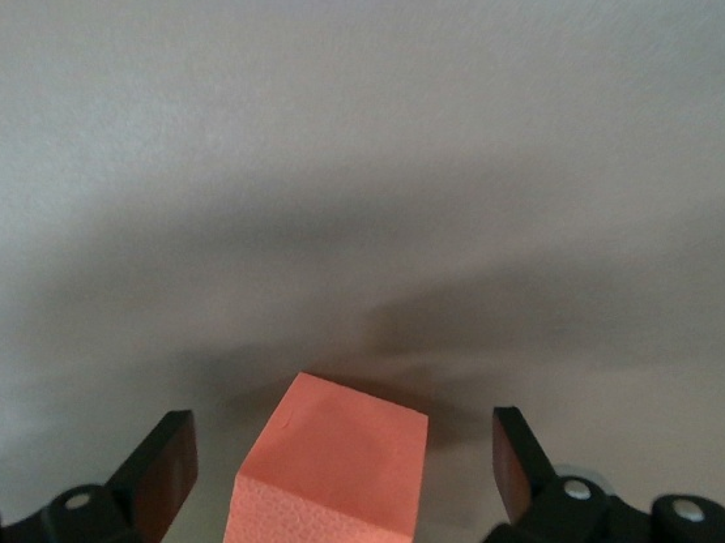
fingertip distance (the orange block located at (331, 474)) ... 0.8 inches
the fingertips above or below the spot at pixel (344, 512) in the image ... above
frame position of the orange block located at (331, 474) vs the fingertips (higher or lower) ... lower
